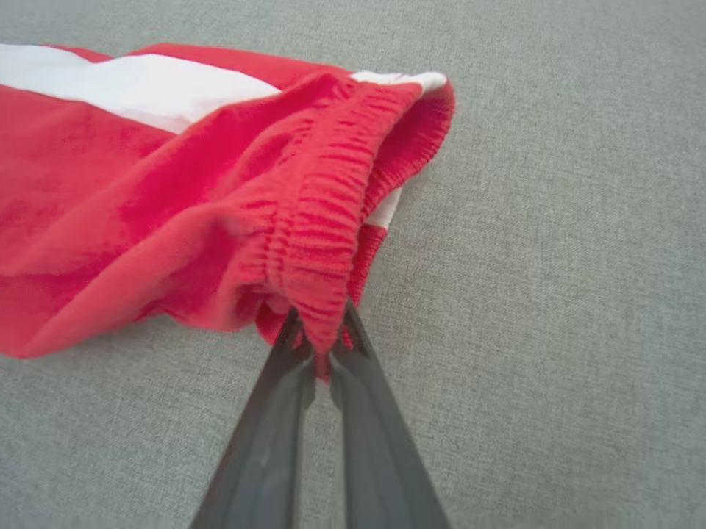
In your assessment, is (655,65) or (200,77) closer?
(200,77)

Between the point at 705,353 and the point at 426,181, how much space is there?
123 mm

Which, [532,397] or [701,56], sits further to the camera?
[701,56]

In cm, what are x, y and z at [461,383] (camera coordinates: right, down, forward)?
(3.9, 4.3, 13.1)

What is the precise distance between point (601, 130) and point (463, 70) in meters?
0.075

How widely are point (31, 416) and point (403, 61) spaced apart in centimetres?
24.2

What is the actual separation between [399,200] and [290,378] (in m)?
0.104

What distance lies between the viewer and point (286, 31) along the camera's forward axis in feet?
0.693

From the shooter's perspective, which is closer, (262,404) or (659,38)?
(262,404)

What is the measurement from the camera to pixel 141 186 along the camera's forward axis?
4.39 inches

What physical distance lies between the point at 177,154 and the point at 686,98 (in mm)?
251

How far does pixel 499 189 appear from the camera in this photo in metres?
0.161

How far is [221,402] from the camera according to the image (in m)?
0.130

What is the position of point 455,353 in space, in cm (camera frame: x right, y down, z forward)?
(3.7, 3.3, 13.5)

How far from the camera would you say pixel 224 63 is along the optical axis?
5.54 inches

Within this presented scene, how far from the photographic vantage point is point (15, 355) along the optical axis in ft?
0.402

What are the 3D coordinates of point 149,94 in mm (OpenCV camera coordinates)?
(-79, -66, 134)

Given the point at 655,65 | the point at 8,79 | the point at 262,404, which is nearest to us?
the point at 262,404

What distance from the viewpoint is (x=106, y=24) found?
21.7cm

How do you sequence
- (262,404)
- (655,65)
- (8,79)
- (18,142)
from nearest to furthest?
1. (262,404)
2. (18,142)
3. (8,79)
4. (655,65)

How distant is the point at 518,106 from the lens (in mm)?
184

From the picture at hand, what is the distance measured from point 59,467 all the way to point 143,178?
117 millimetres

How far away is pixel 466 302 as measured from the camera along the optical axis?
14.1 centimetres
